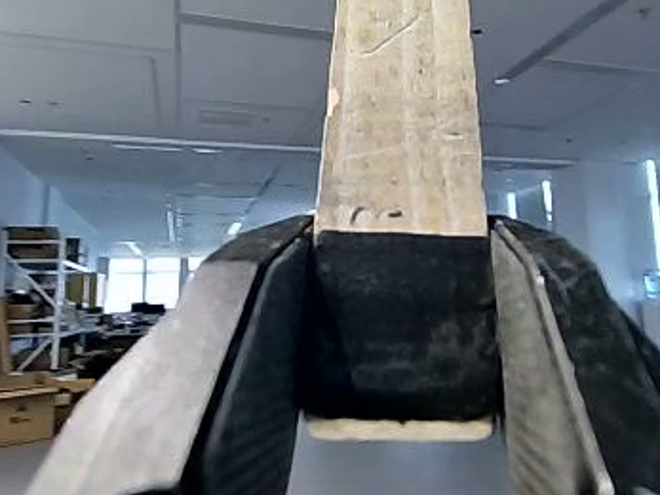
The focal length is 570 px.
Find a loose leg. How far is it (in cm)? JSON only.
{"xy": [400, 40], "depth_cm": 12.5}
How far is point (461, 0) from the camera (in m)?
0.132
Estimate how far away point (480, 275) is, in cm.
9.2
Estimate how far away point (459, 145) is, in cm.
11.1
